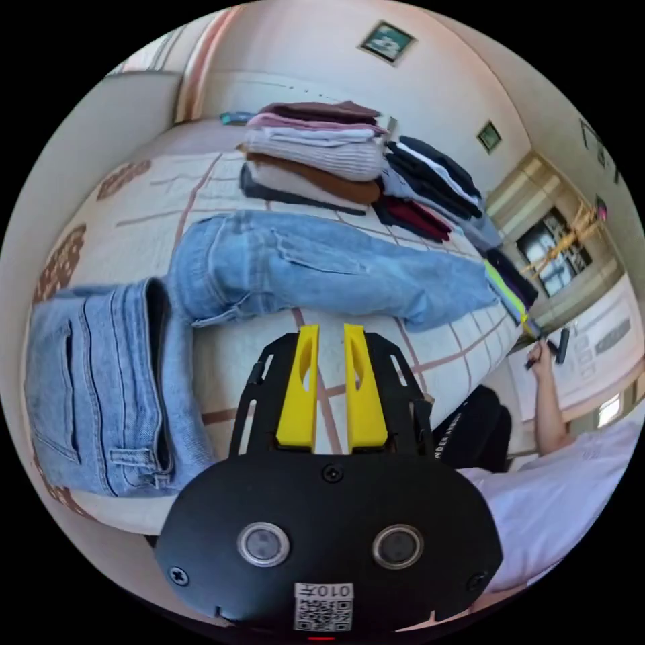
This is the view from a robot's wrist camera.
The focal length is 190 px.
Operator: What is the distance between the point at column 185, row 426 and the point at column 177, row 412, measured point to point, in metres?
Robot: 0.014 m
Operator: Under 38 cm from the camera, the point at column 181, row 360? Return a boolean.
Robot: true
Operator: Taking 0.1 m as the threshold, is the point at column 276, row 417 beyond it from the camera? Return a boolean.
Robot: false
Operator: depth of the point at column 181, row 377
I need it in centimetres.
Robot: 14.4 cm
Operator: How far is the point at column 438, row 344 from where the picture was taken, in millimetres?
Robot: 374 mm
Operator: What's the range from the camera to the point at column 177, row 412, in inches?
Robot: 5.1 in
